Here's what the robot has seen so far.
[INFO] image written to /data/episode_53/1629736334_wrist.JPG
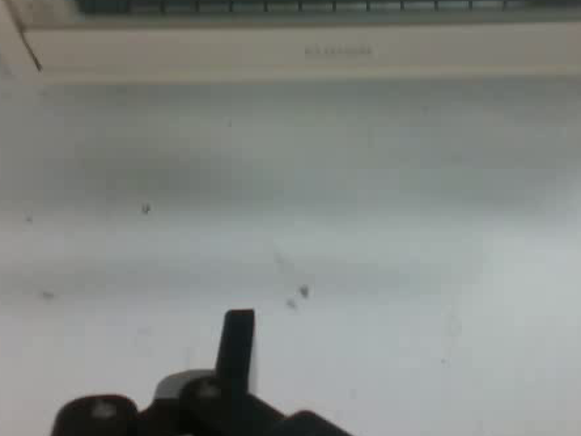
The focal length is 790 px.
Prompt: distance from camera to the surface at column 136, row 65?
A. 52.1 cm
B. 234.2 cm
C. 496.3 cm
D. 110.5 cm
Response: A

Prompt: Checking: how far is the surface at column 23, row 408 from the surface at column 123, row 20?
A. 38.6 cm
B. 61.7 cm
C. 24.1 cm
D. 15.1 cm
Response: C

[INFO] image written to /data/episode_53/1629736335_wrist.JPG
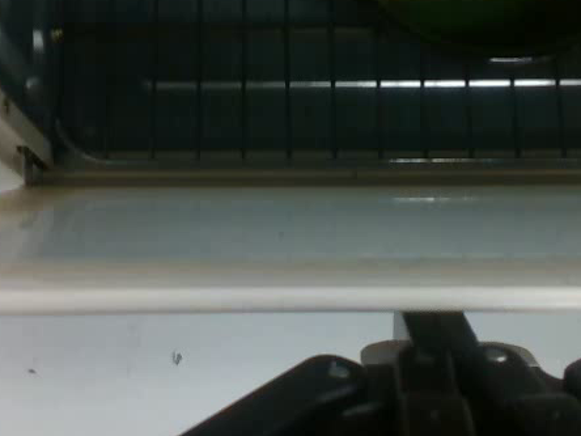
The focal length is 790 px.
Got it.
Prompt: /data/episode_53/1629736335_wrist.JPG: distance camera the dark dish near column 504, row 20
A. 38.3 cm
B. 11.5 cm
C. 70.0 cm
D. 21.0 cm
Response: A

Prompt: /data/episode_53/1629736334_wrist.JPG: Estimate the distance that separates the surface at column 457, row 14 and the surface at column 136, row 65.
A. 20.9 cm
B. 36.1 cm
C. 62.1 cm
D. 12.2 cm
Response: A

